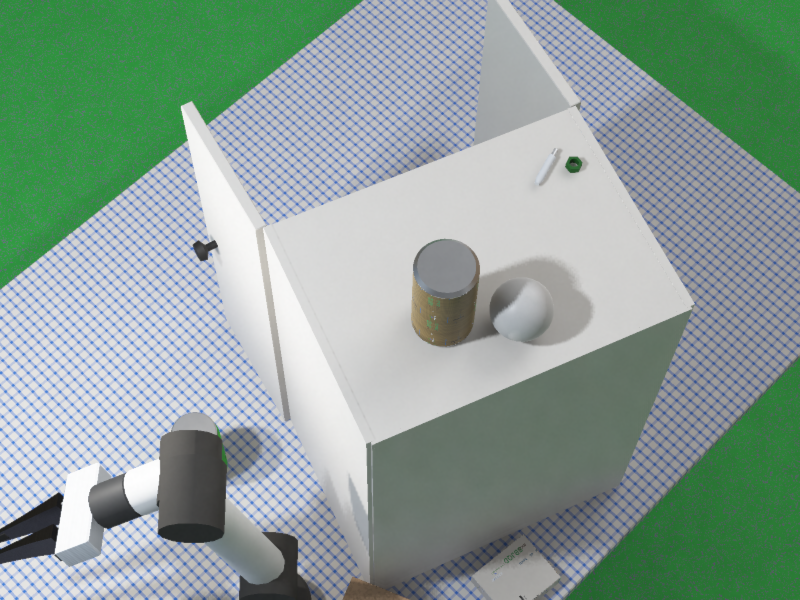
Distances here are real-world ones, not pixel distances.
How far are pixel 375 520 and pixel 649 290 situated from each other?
1.378 ft

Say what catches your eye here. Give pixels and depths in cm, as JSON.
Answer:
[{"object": "ball", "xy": [521, 309], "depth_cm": 155.0}, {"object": "plug", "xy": [546, 167], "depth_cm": 168.8}]

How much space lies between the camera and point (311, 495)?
2115mm

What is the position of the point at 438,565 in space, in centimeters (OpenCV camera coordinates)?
(5.2, 35.8, 207.1)

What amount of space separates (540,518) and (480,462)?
36.6cm

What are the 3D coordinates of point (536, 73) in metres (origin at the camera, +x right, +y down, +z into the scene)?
(0.158, -0.263, 1.783)

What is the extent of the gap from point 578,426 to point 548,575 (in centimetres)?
32.0

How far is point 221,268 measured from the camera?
2.03 metres

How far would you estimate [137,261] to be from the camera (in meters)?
2.27

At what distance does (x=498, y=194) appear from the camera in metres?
1.68

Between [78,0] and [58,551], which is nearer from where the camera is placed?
[58,551]

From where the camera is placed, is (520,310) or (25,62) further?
(25,62)

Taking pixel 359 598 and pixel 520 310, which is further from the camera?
pixel 359 598

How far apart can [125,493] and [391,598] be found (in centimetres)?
42.9

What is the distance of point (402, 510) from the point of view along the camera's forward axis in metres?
1.79

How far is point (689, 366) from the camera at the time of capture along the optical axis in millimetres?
2206

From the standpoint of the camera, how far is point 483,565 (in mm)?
2074

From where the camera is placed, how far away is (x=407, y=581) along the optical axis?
2063mm
